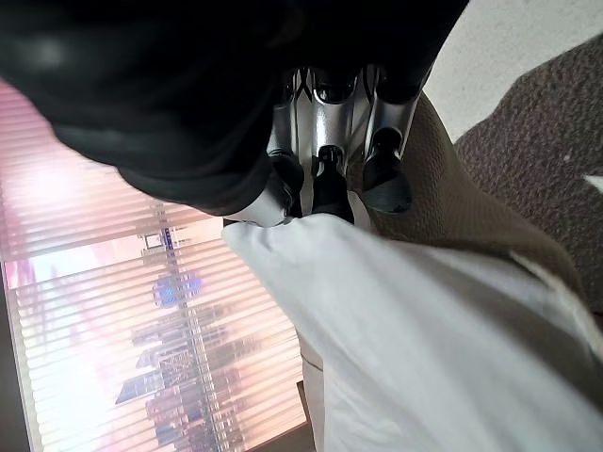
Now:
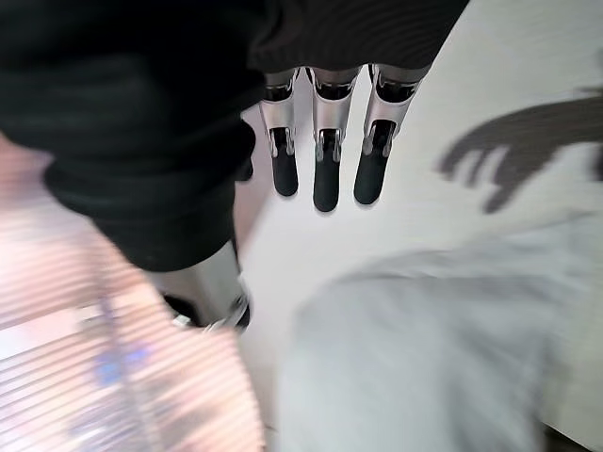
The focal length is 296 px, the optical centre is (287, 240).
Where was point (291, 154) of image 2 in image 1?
moved
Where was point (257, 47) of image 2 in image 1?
on the gripper
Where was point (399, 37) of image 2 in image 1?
on the gripper
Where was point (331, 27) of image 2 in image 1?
on the gripper
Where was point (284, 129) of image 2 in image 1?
moved
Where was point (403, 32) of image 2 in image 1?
on the gripper
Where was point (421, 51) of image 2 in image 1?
on the gripper
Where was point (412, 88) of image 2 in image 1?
on the gripper
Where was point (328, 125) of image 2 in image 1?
moved
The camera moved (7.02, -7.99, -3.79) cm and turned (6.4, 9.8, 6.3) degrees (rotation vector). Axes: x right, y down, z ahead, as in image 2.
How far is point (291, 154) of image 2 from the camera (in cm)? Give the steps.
Same point in image 1: it moved, so can't triangulate
Estimated depth ≈ 16.9 cm
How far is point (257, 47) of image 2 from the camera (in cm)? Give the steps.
Same point in image 1: it moves with the camera, so can't triangulate
Estimated depth ≈ 6.5 cm
